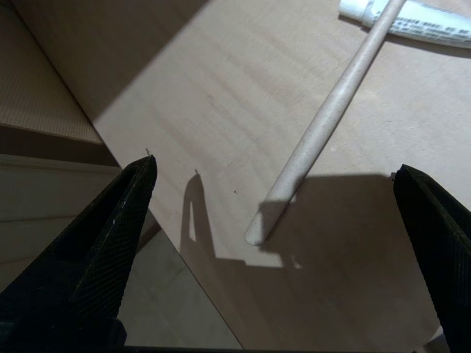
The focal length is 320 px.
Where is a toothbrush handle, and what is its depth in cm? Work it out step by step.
Position in the image: (323, 122)
Edges: (315, 114), (336, 127)
Size in the image = sqrt((336 - 315)^2 + (127 - 114)^2) = 25 px
Actual size ≈ 1.1 cm
Depth = focal length * actual size / size in the image = 320 * 1.1 / 25 = 14.1 cm
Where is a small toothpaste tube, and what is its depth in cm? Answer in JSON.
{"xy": [435, 24], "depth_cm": 12.2}
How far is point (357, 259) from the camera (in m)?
0.141
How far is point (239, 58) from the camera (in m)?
0.157
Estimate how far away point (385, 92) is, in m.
0.138
